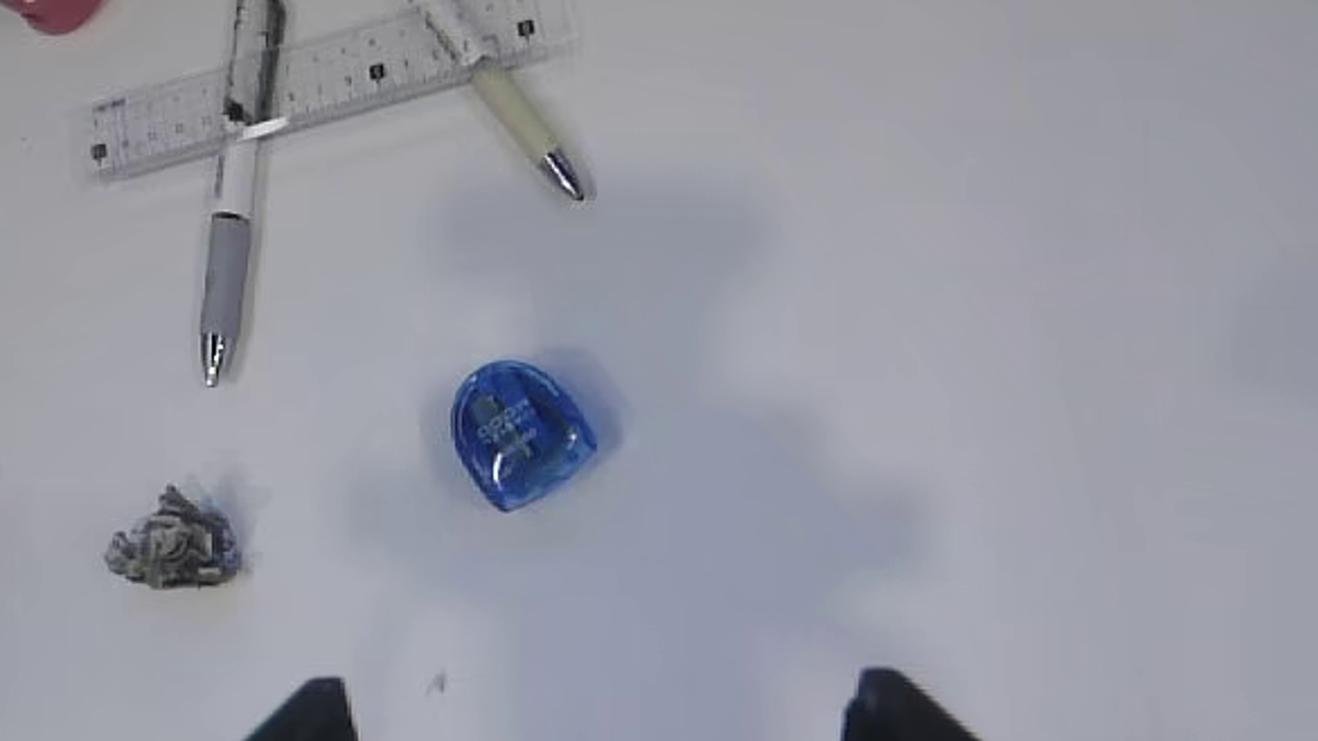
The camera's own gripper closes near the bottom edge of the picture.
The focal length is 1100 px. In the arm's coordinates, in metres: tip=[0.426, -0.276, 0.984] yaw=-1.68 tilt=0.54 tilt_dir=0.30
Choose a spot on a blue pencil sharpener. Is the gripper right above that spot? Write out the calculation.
Blue pencil sharpener: at (523, 438)
Spot straight below the gripper: (738, 606)
Error right in the image: about -0.060 m
Error up in the image: about 0.048 m
Image right, in the arm's axes = (cos(yaw), sin(yaw)) = (cos(-1.68), sin(-1.68)) = (-0.109, -0.994)
Image up, in the arm's axes = (-sin(yaw), cos(yaw)) = (0.994, -0.109)
Move = error right * image right + error up * image up = -0.060 * (-0.109, -0.994) + 0.048 * (0.994, -0.109) = (0.054, 0.054) m
Target = tip + move = (0.426, -0.276) + (0.054, 0.054) = (0.480, -0.222) m
Distance to move = sqrt(0.054^2 + 0.054^2) = 0.076 m
Lined up (within 0.02 m)? 0.076 >= 0.02, so no
